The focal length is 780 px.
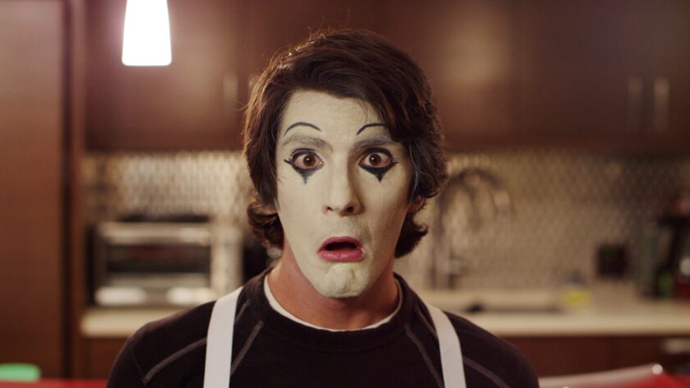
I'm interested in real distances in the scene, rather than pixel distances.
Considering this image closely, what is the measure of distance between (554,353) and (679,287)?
72 centimetres

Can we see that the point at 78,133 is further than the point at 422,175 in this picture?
Yes

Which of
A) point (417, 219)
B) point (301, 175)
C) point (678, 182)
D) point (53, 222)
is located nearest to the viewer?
point (301, 175)

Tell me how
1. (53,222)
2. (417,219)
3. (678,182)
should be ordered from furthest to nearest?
(678,182) → (53,222) → (417,219)

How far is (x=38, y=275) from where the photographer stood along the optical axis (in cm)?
269

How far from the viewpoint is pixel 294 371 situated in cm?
104

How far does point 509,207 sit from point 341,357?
2331 millimetres

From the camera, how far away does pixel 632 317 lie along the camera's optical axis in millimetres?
2765

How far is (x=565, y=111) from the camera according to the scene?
2.94 meters

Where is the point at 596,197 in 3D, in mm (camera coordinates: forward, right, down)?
(3322, 1069, 16)

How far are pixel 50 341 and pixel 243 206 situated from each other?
0.93m

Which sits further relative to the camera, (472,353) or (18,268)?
(18,268)

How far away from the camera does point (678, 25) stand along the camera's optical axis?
9.61 ft

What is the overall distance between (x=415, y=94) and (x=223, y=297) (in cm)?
41

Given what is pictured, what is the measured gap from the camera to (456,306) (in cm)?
297

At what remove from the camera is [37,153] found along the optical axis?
8.76ft

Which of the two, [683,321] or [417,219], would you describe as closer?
[417,219]

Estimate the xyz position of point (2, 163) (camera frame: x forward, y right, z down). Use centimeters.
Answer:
(267, -116, -10)

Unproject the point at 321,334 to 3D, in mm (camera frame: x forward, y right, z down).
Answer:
(1063, -31, 191)

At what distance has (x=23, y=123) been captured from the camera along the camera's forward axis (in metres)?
2.67

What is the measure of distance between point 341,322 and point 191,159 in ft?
7.44

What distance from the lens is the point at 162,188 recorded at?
10.7 feet

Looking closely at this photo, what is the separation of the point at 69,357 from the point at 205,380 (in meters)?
1.89
